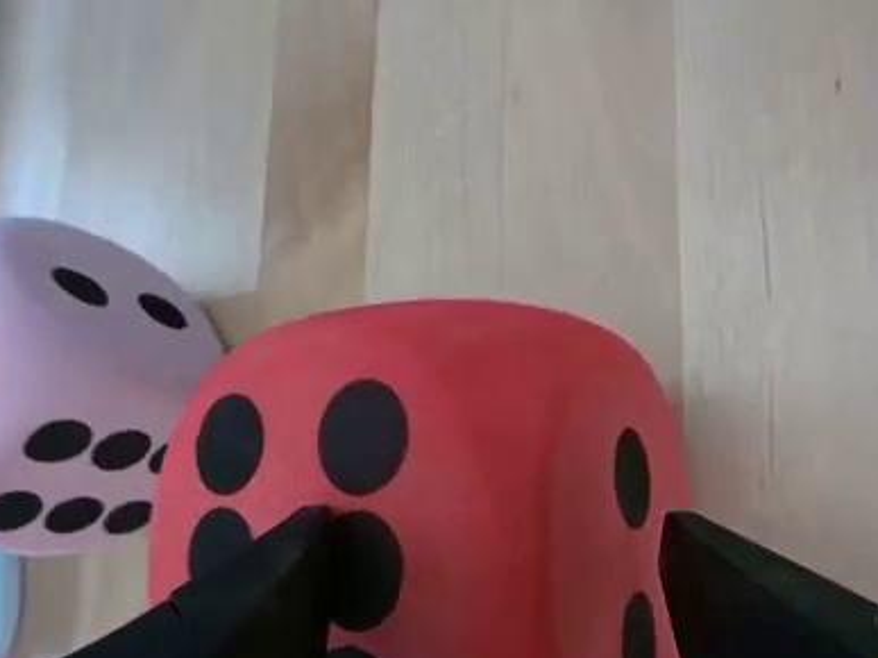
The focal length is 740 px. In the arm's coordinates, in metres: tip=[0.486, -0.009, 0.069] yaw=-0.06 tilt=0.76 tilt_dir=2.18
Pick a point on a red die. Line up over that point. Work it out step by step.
Red die: at (441, 454)
Where the gripper would land: (491, 544)
Offset right in the picture: about 0.002 m
Offset up in the picture: about 0.011 m
Picture right, in the arm's axes = (cos(yaw), sin(yaw)) = (cos(-0.06), sin(-0.06)) = (0.998, -0.060)
Picture up, in the arm's axes = (-sin(yaw), cos(yaw)) = (0.060, 0.998)
Move = offset right * picture right + offset up * picture up = 0.002 * (0.998, -0.060) + 0.011 * (0.060, 0.998) = (0.003, 0.011) m
New position = tip + move = (0.486, -0.009) + (0.003, 0.011) = (0.489, 0.002) m
Distance to move = sqrt(0.003^2 + 0.011^2) = 0.011 m
Lined up before the move (within 0.02 m)? 0.011 < 0.02, so yes
